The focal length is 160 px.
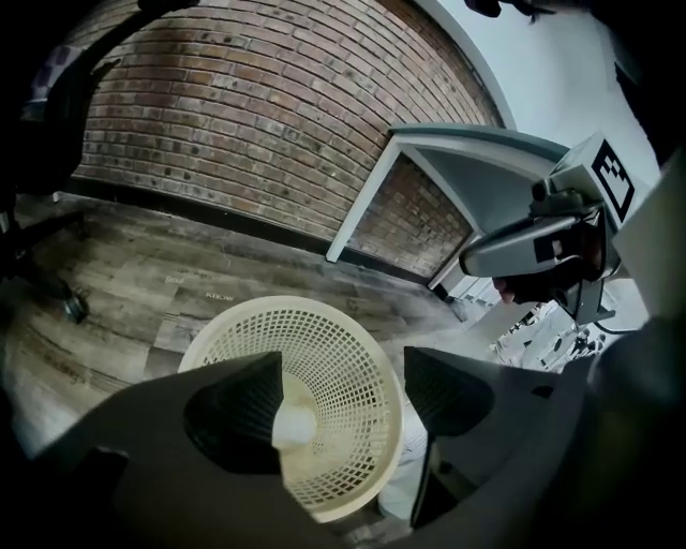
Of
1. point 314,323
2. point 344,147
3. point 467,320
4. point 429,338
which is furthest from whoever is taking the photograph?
point 467,320

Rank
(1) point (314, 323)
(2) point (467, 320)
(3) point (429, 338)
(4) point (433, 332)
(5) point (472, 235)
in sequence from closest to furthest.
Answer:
(1) point (314, 323) < (3) point (429, 338) < (4) point (433, 332) < (5) point (472, 235) < (2) point (467, 320)

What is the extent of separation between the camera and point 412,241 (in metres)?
1.077

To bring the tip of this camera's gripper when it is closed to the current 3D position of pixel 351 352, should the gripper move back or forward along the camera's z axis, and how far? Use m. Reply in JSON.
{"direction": "forward", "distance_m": 0.150}

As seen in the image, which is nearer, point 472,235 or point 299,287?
point 299,287

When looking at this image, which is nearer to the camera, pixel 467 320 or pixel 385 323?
pixel 385 323

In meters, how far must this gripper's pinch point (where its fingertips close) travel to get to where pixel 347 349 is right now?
0.171

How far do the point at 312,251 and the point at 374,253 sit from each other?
409 millimetres

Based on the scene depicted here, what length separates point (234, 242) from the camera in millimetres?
617

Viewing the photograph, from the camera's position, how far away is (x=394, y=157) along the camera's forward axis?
61.8cm

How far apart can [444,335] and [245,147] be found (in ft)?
4.761

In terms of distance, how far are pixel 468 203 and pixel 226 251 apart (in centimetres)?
130.5

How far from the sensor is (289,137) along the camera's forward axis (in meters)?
0.513

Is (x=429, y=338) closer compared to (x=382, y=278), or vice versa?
(x=429, y=338)

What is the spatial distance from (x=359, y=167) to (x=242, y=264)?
655mm

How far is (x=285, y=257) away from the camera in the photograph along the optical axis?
727 mm

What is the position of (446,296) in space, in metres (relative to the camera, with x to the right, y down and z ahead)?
(0.965, 0.234, 1.396)

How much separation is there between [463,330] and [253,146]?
181.4 centimetres

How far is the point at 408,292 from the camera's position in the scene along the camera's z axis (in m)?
1.159

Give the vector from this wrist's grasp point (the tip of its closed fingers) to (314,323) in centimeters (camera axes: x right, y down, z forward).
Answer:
(-5.9, 3.1, 14.8)

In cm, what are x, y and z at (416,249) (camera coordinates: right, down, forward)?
(52.8, -17.0, 114.3)

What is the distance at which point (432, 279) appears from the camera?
4.815 ft

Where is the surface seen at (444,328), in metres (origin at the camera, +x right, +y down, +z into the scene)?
(0.692, 0.398, 1.001)

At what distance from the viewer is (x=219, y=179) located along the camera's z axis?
20.43 inches

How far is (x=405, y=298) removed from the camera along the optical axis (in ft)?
3.429

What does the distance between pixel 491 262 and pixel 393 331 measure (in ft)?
2.256

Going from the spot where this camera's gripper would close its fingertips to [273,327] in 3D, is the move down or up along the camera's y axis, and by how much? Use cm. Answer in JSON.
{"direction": "down", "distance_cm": 3.2}
